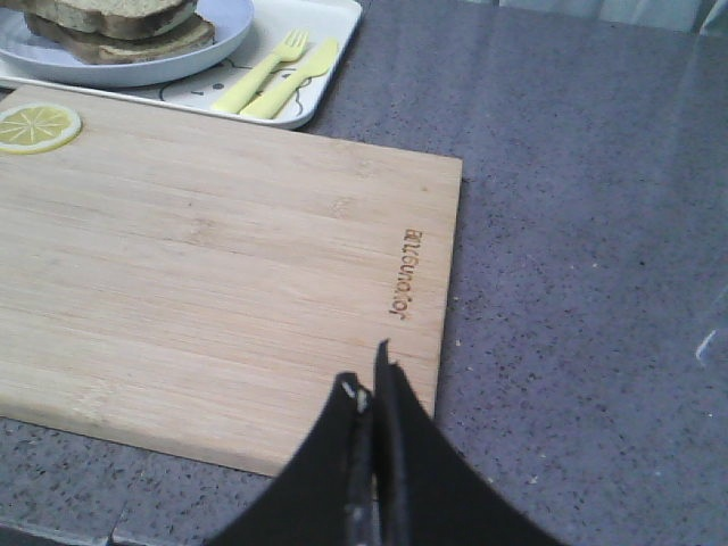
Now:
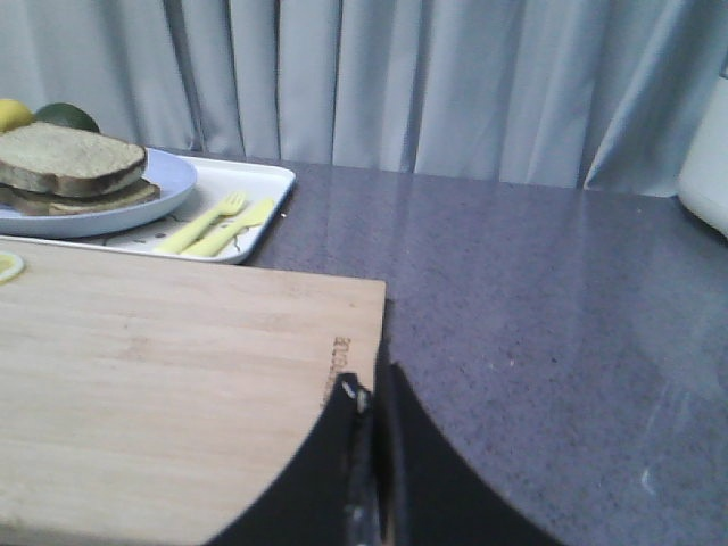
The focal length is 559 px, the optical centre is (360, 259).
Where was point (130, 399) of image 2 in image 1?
[200, 293]
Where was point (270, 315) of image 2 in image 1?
[337, 199]
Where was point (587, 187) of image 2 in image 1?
[704, 31]
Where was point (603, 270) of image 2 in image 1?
[711, 148]
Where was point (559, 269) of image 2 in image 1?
[660, 145]
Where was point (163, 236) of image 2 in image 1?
[221, 87]
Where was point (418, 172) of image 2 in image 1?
[503, 4]
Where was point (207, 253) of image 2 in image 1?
[268, 111]
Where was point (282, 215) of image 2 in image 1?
[348, 62]
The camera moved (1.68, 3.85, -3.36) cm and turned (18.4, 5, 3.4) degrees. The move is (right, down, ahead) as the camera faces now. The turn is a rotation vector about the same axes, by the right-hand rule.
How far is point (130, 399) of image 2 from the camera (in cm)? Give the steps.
Same point in image 1: (200, 293)
Lens distortion: small
With the camera's turn undone = (200, 293) rotated by (-18.4, -5, -3.4) degrees = (138, 500)
Parallax in y = 500 - 399 = 101 px
Pixels from centre = 500 - 259 = 241 px
Depth = (focal length * move down - pixels from centre * move ahead) / parallax = (559 * 3.85 - 241 * (-3.36)) / 101 = (2152.15 - (-809.76)) / 101 = 2961.91 / 101 = 29.3 cm
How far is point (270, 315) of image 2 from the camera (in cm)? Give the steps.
Same point in image 1: (337, 199)
Lens distortion: small
With the camera's turn undone = (337, 199) rotated by (-18.4, -5, -3.4) degrees = (288, 384)
Parallax in y = 384 - 315 = 69 px
Pixels from centre = 384 - 259 = 125 px
Depth = (focal length * move down - pixels from centre * move ahead) / parallax = (559 * 3.85 - 125 * (-3.36)) / 69 = (2152.15 - (-420)) / 69 = 2572.15 / 69 = 37.3 cm
